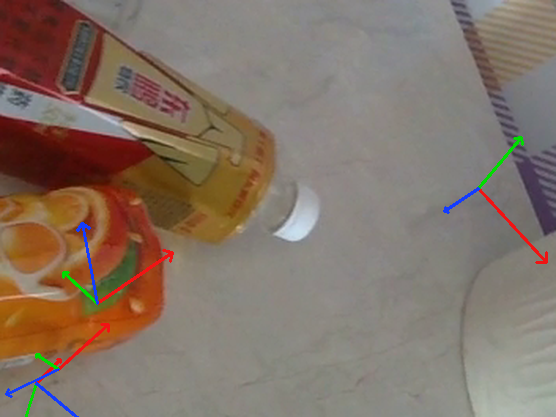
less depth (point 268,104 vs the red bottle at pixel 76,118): red bottle at pixel 76,118
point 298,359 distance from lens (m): 0.332
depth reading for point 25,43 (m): 0.224
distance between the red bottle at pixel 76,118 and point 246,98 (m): 0.170
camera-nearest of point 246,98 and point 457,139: point 246,98
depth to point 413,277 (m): 0.423
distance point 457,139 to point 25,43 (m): 0.405
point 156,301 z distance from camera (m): 0.229
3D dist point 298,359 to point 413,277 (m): 0.127
